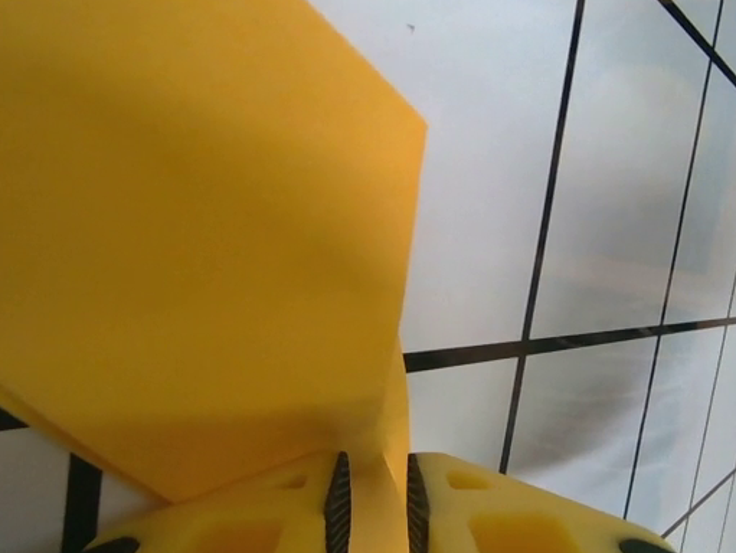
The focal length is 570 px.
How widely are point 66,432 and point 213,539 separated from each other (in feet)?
0.071

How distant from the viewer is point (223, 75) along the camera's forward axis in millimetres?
69

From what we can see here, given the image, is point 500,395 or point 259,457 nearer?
point 259,457

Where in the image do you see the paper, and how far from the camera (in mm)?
(157, 209), 67 mm

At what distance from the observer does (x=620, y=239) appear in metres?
0.168

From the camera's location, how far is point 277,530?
0.070 m

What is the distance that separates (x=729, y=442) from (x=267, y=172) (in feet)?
1.191

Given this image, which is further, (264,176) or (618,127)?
(618,127)

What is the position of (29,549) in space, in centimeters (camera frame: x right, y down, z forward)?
(-3.9, 3.1, 6.5)

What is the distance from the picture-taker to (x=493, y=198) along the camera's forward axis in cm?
11.8

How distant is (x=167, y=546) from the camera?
6.3cm

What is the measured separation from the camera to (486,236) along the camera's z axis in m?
0.119

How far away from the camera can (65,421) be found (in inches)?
2.51

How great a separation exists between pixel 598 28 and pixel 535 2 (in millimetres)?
30

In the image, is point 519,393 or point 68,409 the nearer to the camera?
point 68,409

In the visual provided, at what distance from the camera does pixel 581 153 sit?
142 millimetres

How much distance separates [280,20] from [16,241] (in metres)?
0.042

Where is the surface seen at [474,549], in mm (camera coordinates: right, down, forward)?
(12, 30, 63)
